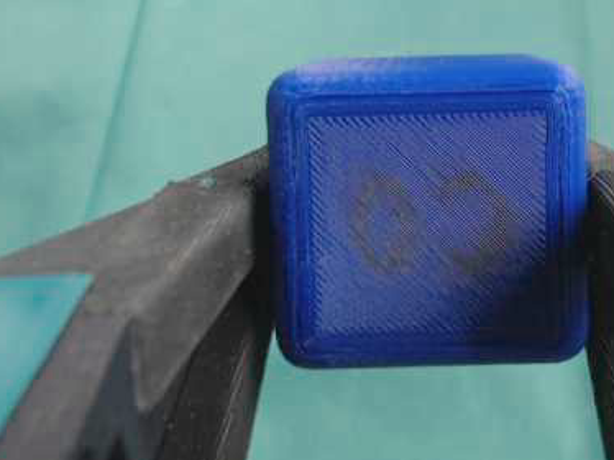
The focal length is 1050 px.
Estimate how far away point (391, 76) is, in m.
0.140
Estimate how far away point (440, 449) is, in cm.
43.2
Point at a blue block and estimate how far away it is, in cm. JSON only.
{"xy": [429, 176], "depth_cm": 14.0}
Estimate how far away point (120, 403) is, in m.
0.094
